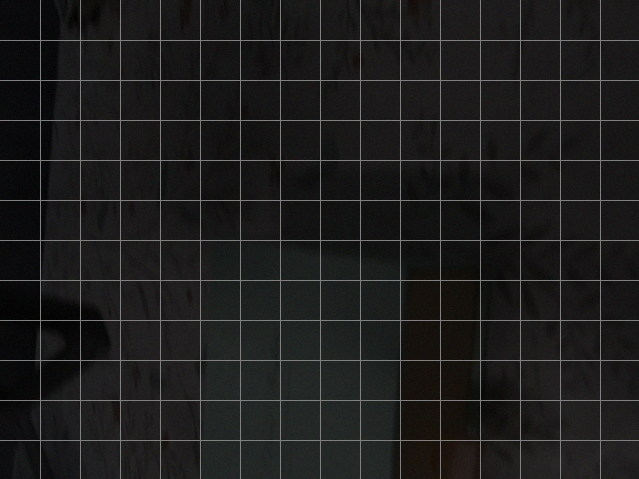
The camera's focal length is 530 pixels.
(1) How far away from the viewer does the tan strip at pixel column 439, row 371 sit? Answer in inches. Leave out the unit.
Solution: 5.3
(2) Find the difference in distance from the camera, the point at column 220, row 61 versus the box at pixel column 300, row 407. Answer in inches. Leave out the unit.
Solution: 4.5
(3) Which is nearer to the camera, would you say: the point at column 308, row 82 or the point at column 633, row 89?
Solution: point at column 633, row 89
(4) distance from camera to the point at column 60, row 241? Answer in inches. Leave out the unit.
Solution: 19.2
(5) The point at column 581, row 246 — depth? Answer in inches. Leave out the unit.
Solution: 5.0
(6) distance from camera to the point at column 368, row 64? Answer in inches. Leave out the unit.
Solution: 7.2
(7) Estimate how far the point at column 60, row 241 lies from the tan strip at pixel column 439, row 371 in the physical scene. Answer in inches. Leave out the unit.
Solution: 17.6
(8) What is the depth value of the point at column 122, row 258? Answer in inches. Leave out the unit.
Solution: 14.4
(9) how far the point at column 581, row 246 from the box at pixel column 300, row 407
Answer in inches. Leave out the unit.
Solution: 3.3
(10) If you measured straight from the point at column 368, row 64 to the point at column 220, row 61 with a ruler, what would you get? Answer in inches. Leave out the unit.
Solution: 4.2
